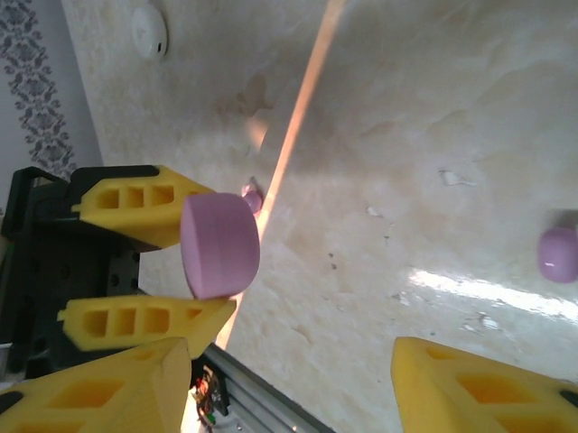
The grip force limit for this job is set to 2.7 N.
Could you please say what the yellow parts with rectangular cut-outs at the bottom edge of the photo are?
Gripper fingers

Please check if the fingers are aligned to the single purple charging case at [219, 246] within 12 millimetres.
Nope

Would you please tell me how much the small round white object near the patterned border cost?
I can't tell from the photo what it cost.

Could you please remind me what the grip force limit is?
2.7 N

how far forward must the claw go to be level with the single purple charging case at [219, 246]
(Unit: mm) A rough figure will do.
42

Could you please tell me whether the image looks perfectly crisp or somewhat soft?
Somewhat soft

